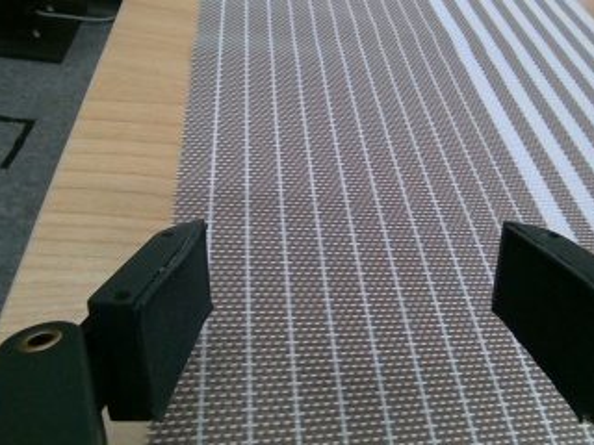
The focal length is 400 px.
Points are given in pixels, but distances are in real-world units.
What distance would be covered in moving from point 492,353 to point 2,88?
131.8 centimetres

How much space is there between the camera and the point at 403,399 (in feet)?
0.38

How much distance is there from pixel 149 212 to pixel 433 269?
102 mm

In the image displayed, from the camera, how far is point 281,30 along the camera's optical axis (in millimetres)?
220

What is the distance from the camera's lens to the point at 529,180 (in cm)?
18.1

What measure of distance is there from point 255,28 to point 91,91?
0.09 metres

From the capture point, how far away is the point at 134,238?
0.13 meters

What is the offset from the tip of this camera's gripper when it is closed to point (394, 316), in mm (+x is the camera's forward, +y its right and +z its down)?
(19, 17, 23)

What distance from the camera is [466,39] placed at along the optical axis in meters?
0.25

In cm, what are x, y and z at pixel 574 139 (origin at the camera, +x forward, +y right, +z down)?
(20.7, 14.9, -4.4)

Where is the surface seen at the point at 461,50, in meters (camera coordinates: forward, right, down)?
(0.242, 0.101, -0.106)

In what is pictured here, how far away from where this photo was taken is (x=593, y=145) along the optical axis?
0.680ft

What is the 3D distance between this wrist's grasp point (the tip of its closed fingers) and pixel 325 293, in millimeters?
26

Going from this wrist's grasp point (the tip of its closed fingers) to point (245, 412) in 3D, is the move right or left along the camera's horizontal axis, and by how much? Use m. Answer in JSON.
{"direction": "left", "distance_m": 0.029}

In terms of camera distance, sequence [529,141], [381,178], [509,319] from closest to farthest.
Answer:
1. [509,319]
2. [381,178]
3. [529,141]

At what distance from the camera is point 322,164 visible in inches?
6.55

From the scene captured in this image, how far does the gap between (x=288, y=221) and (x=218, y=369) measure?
57 mm

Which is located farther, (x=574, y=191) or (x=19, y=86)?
(x=19, y=86)

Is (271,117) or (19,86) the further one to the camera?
(19,86)

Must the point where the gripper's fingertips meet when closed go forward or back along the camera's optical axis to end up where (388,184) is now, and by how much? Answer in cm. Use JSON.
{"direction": "forward", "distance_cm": 5.3}

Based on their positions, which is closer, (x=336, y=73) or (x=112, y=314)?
(x=112, y=314)

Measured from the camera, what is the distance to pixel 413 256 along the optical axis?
5.75 inches

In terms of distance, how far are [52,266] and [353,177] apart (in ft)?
0.36

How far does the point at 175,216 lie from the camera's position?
0.14 meters

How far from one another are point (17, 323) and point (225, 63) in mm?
139

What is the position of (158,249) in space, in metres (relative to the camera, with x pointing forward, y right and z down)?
(0.082, -0.027, 0.005)

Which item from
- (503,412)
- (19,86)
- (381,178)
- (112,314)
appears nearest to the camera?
(112,314)
